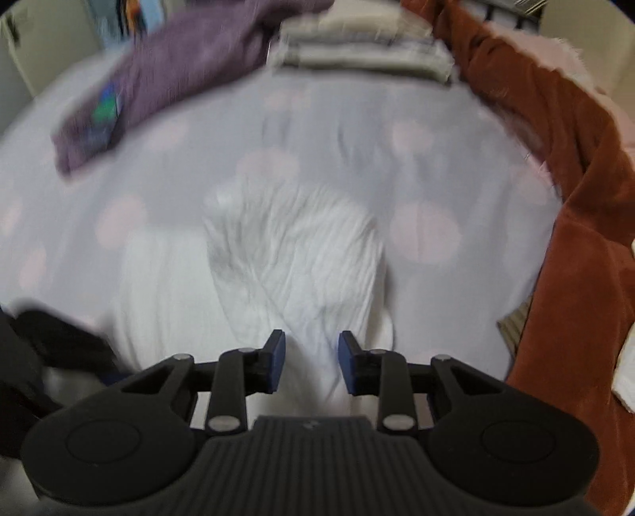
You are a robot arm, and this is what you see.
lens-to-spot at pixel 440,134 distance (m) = 0.338
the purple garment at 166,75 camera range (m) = 0.357
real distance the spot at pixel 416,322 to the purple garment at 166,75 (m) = 0.490
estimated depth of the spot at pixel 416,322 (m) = 0.226
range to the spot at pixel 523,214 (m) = 0.275
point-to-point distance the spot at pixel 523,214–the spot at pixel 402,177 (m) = 0.153
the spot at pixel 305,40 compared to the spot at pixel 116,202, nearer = spot at pixel 116,202
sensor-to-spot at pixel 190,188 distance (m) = 0.303
